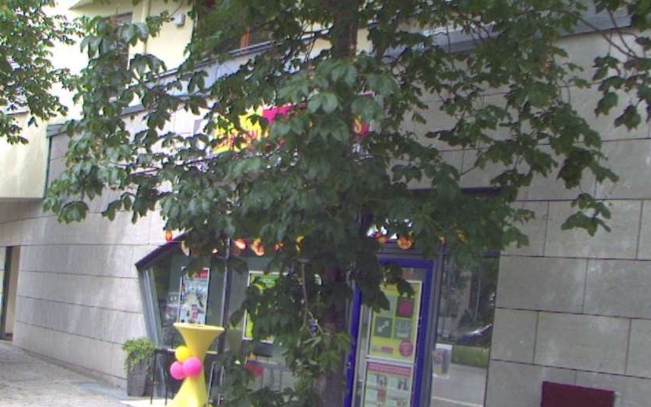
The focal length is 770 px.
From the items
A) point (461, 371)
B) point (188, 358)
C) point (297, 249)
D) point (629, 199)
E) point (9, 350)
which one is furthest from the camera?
point (9, 350)

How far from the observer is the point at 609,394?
698 centimetres

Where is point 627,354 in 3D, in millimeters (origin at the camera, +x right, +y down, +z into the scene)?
(2676, 1326, 7302)

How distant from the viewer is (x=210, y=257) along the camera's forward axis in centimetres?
580

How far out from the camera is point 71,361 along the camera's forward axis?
12722 millimetres

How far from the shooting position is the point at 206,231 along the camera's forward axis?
20.2ft

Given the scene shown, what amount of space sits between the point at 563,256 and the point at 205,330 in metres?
4.38

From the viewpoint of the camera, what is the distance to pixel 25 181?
1485 centimetres

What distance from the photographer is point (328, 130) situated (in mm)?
4123

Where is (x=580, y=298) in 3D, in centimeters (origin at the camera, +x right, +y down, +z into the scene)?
(233, 88, 757)

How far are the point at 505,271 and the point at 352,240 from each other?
117 inches

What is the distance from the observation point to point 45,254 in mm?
14180

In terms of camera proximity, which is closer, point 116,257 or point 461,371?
point 461,371

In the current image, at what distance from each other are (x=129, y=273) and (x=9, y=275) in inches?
237

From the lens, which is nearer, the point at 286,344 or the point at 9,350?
the point at 286,344

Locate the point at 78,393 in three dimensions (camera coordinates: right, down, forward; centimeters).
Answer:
(-346, 254, 1034)

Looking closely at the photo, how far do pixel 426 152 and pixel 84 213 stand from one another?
7.89 feet

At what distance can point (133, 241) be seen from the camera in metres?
11.8

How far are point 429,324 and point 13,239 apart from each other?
10734mm

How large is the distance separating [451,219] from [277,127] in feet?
5.80

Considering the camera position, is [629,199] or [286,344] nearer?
[286,344]

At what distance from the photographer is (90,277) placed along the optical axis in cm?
1259

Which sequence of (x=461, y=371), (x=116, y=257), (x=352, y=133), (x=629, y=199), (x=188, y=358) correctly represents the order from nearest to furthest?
(x=352, y=133) → (x=629, y=199) → (x=461, y=371) → (x=188, y=358) → (x=116, y=257)
